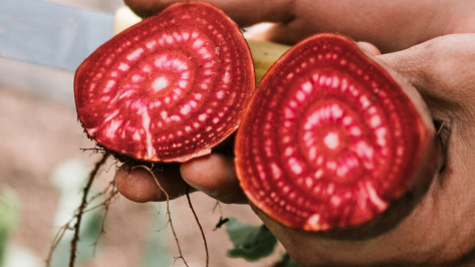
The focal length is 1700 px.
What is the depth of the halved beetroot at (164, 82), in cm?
71.0
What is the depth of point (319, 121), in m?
0.671
